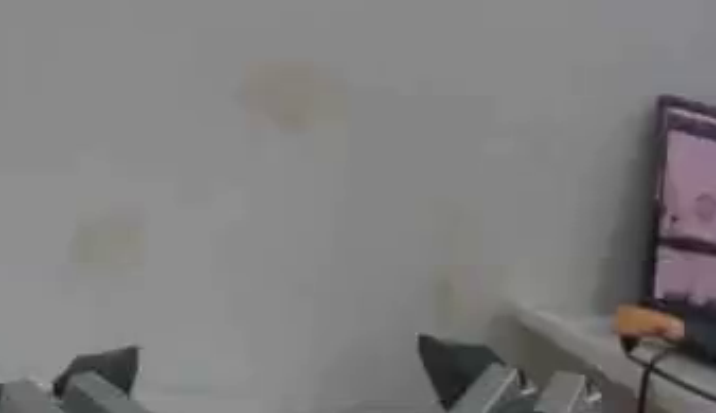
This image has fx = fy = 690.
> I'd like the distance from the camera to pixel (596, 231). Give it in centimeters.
Depth: 81.8 cm.
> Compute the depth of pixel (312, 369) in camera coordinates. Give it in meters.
0.739 m or so.
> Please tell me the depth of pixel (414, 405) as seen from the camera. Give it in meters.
0.782 m, roughly.
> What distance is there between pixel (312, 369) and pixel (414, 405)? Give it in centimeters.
Around 12.6 cm, point to point.
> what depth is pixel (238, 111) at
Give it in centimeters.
Depth: 67.3 cm.
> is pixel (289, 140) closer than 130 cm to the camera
Yes.
